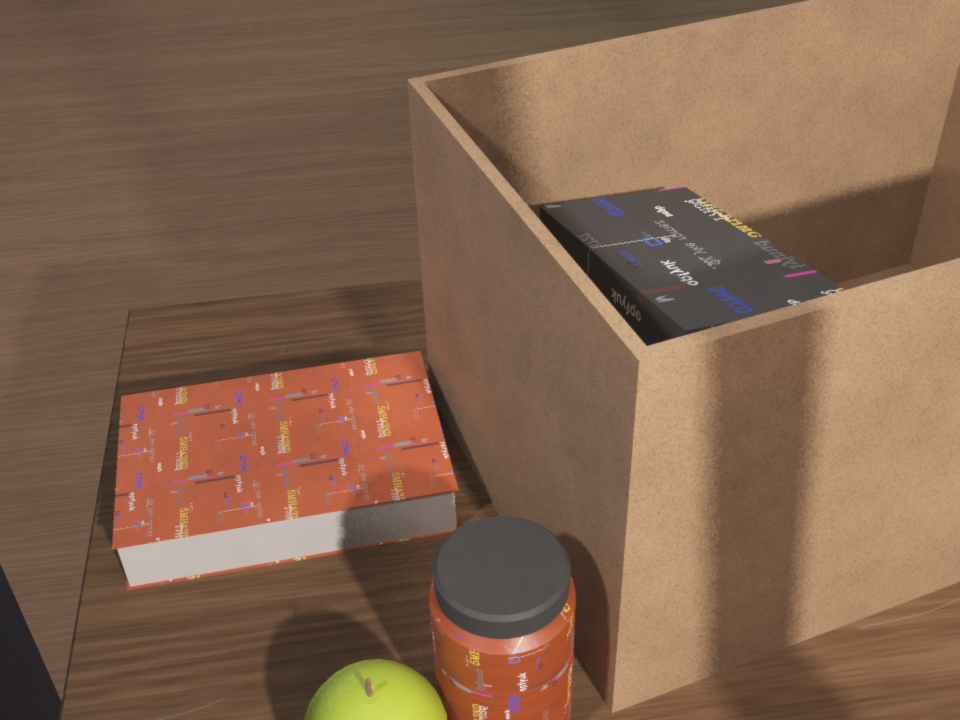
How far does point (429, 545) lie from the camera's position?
0.635 meters

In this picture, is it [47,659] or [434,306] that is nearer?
[434,306]

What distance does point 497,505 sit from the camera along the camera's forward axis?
65.0 cm

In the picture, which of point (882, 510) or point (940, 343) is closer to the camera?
point (940, 343)

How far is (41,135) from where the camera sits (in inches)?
93.28

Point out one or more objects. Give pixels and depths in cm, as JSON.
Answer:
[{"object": "jar", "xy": [503, 622], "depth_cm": 46.1}]

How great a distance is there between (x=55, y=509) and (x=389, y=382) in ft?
3.253

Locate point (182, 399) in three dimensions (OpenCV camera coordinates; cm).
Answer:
(-18.1, 2.4, 68.7)

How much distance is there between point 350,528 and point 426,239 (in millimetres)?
169

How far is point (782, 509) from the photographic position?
0.501 metres

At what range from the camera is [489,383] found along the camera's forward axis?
601mm

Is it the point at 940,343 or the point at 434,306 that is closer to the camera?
the point at 940,343

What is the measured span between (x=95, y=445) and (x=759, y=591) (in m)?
1.280

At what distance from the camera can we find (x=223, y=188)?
7.138ft

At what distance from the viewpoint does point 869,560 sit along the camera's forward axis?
1.822ft

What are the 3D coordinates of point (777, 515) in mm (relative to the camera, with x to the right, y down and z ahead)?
(132, 69, 502)

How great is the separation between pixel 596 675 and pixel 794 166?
363 millimetres

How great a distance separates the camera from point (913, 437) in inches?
19.94
